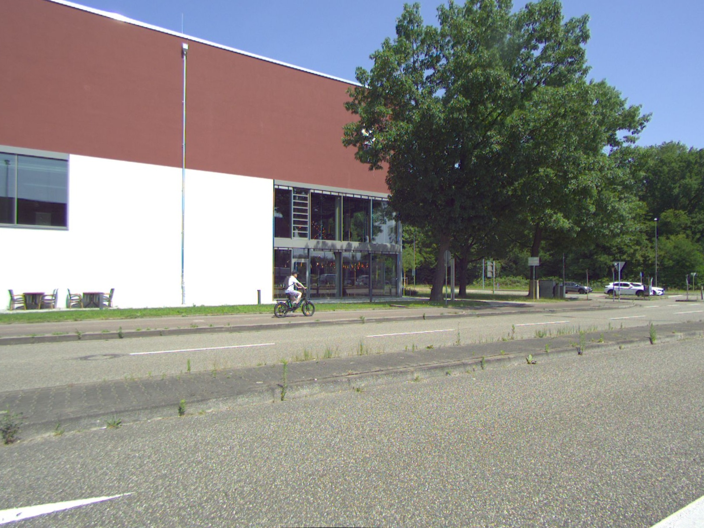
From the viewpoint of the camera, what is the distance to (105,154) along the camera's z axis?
70.3 ft

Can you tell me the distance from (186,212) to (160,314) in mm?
10338

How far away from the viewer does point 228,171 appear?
24983 mm

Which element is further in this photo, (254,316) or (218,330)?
(254,316)

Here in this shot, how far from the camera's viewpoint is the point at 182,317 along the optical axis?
1406 cm

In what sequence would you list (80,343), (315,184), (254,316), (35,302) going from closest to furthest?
(80,343), (254,316), (35,302), (315,184)

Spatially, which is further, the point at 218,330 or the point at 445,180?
the point at 445,180

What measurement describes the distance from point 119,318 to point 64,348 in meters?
4.90

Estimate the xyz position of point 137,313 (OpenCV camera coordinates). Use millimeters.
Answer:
(-7367, 1642, 14579)

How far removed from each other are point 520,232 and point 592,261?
3546 centimetres

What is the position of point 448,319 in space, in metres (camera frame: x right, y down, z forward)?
(3.46, 1.93, 15.81)

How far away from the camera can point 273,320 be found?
14.2 m

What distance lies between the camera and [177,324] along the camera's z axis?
12.7 meters

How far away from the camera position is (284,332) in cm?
1178

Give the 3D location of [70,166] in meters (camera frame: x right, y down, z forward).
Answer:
(-13.77, -4.55, 20.60)

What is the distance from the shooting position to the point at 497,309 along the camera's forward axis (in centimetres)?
2033

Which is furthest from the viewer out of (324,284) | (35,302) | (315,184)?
(324,284)

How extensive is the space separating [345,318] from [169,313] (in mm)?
6274

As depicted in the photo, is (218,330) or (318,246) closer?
(218,330)

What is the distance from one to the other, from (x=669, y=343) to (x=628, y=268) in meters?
76.8

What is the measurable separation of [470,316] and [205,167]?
16.3m

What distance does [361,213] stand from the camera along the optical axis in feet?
117

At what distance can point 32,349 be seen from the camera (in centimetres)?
870
